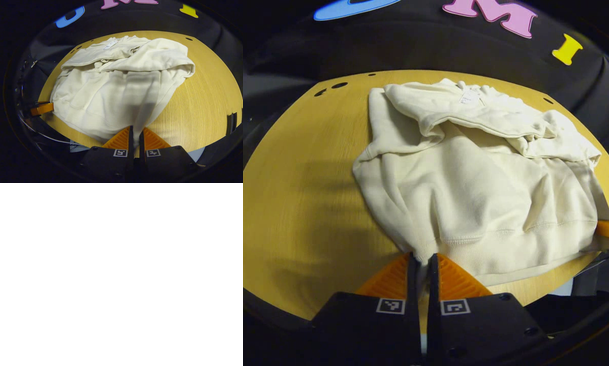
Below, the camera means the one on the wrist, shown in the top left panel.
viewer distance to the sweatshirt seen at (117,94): 6.9 in
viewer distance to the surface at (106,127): 5.5 in
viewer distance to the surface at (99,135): 5.4 in
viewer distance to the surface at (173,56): 6.3 in
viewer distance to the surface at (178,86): 6.2 in
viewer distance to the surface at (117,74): 8.1 in
